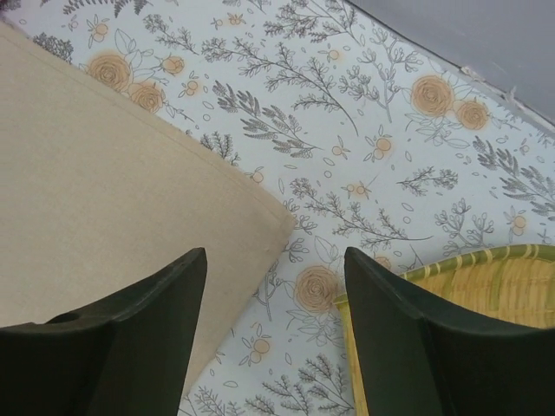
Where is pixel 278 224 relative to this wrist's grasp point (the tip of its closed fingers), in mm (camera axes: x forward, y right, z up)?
(141, 2, 8)

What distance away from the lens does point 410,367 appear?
75 mm

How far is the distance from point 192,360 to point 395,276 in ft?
0.73

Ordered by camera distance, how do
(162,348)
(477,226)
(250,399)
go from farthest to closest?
1. (477,226)
2. (250,399)
3. (162,348)

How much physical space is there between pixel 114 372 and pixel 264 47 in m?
0.30

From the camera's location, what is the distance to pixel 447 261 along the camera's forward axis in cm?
25.8

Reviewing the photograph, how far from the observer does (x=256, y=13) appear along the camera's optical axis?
30.9cm

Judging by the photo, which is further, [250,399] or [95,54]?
[95,54]

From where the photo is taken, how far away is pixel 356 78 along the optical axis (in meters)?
0.31

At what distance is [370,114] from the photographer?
30.3 cm

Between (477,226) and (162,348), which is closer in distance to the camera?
(162,348)

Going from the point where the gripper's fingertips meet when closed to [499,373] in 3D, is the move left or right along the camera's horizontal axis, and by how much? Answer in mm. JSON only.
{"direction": "right", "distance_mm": 34}

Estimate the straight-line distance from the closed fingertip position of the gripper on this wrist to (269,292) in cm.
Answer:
14.3

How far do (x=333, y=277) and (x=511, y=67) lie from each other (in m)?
0.24

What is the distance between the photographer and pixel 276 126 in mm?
299

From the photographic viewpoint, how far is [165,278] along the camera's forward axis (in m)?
0.10

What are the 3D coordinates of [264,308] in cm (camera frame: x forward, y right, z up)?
(28.2, -1.1, -8.0)

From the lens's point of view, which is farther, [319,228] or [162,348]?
[319,228]

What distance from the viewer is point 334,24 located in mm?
311

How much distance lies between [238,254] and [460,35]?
27.0 cm

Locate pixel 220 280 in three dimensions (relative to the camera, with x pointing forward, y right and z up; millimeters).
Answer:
(283, -47, -57)

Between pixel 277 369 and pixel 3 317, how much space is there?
22.7 cm

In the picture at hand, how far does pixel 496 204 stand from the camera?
0.981 feet

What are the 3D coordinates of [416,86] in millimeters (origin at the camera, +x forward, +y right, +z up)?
(308, 126, 114)

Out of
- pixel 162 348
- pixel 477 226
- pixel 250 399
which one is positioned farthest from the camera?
pixel 477 226

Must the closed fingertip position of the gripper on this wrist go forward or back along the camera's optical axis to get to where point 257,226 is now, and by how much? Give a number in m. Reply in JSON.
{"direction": "forward", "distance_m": 0.140}

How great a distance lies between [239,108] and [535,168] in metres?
0.27
